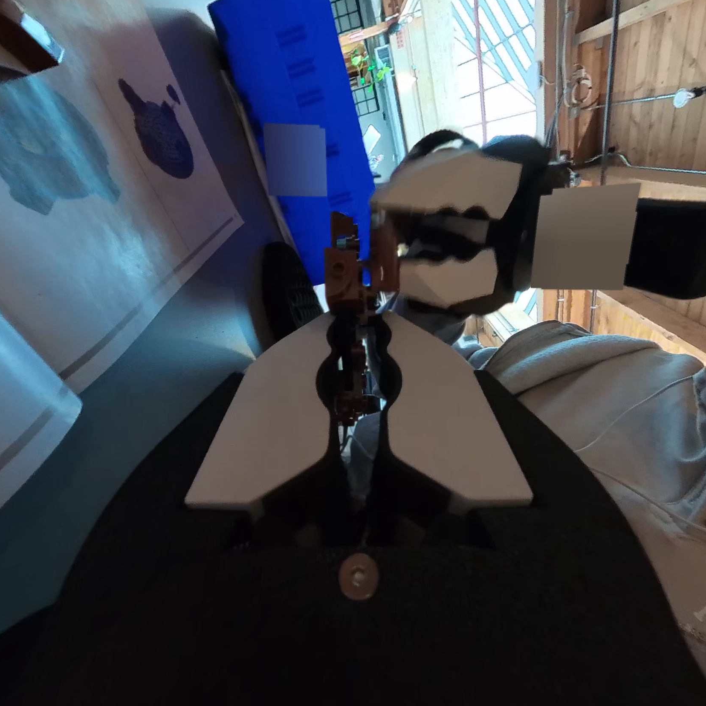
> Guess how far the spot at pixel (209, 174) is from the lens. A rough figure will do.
23 centimeters
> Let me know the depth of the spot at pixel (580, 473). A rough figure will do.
7 centimeters
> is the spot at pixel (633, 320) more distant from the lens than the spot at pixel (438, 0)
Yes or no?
no
